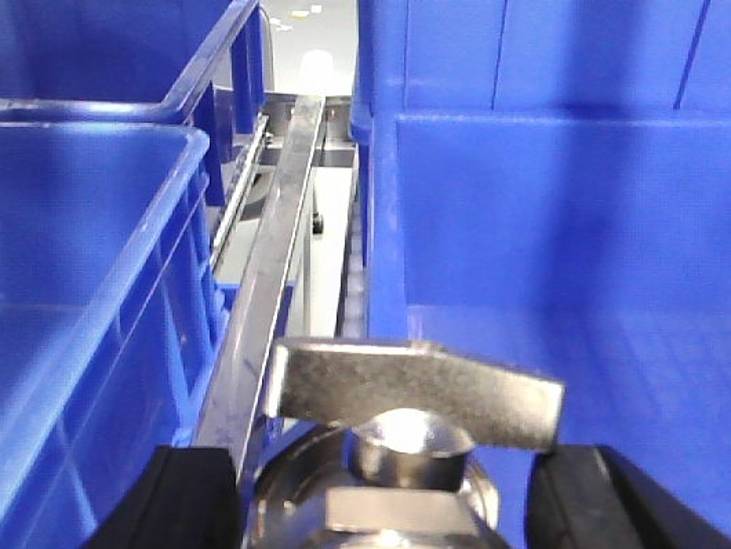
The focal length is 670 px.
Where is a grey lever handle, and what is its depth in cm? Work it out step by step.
Location: (334, 382)
Opposite edges: (271, 369), (561, 407)
Size in pixels = √((561 - 271)² + (407 - 369)²) = 292 px
Real size ≈ 4.9 cm
Distance from the camera = focal length · real size / size in pixels = 670 · 4.9 / 292 = 11.2 cm
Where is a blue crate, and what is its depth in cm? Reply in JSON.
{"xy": [111, 295], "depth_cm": 31.1}
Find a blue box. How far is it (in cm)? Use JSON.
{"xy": [625, 258], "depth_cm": 51.8}
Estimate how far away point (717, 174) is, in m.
0.485
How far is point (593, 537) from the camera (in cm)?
8.9
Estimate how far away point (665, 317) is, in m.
0.542
